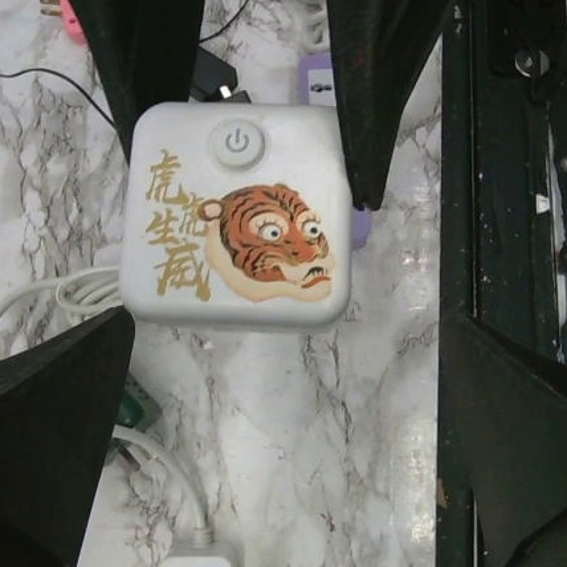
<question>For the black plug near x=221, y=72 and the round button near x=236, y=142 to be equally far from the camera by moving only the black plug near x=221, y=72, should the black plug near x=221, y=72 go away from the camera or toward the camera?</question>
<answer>toward the camera</answer>
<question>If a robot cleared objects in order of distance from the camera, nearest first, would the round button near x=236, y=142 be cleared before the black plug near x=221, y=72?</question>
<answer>yes</answer>
